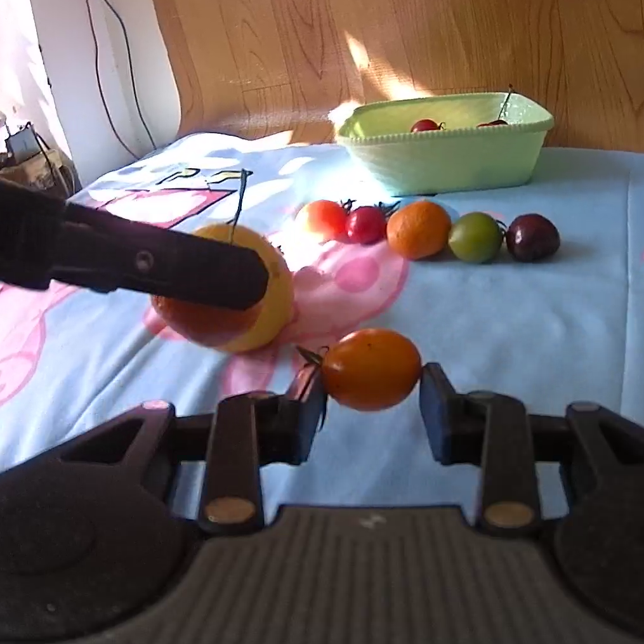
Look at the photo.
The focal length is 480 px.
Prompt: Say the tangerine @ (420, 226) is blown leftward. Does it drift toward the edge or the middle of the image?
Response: The middle.

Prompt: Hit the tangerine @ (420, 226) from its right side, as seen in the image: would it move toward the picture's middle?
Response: Yes.

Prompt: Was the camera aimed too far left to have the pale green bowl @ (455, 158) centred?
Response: Yes.

